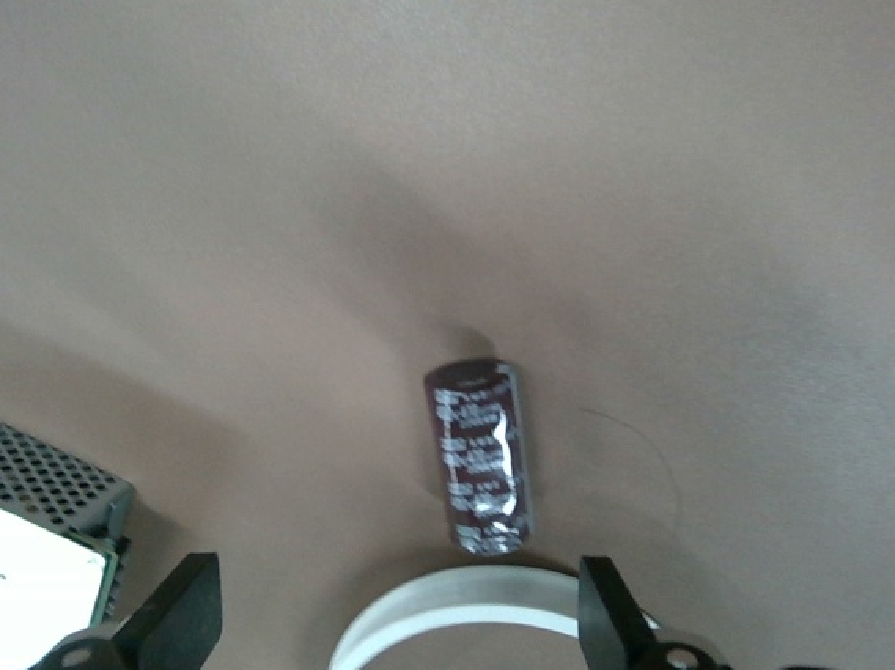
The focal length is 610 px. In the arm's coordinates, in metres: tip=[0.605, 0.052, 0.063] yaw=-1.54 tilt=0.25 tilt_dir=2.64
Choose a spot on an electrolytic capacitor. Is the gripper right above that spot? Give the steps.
Electrolytic capacitor: pixel (477, 456)
Where the gripper would land: (433, 466)
Offset right in the image: about 0.019 m
Offset up in the image: about 0.018 m
Image right, in the arm's axes = (cos(yaw), sin(yaw)) = (cos(-1.54), sin(-1.54)) = (0.031, -1.000)
Image up, in the arm's axes = (-sin(yaw), cos(yaw)) = (1.000, 0.031)
Move = offset right * image right + offset up * image up = 0.019 * (0.031, -1.000) + 0.018 * (1.000, 0.031) = (0.019, -0.018) m
Target = tip + move = (0.605, 0.052) + (0.019, -0.018) = (0.624, 0.034) m
Length of the move = sqrt(0.019^2 + (-0.018)^2) = 0.026 m
Lined up (within 0.02 m)? 0.026 >= 0.02, so no
